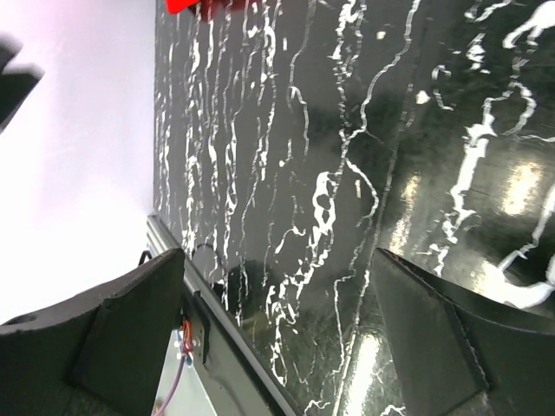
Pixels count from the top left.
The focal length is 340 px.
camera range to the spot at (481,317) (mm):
73
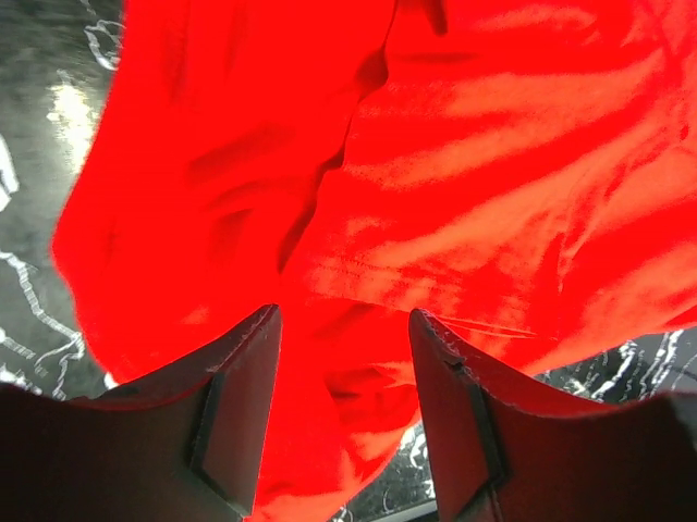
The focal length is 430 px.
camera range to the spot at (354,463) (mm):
223
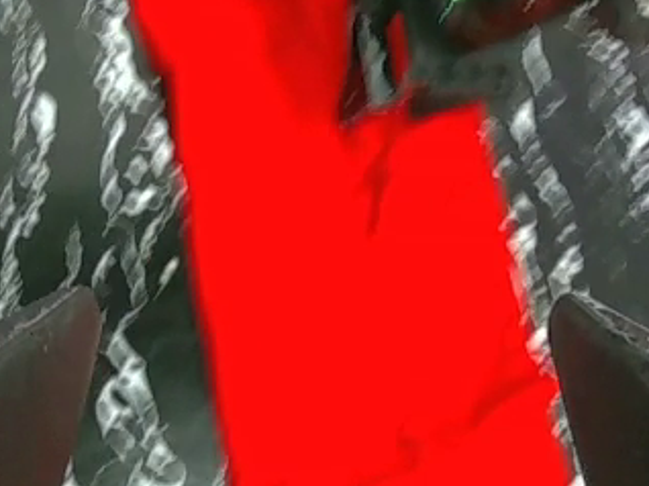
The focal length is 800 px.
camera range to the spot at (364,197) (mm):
545
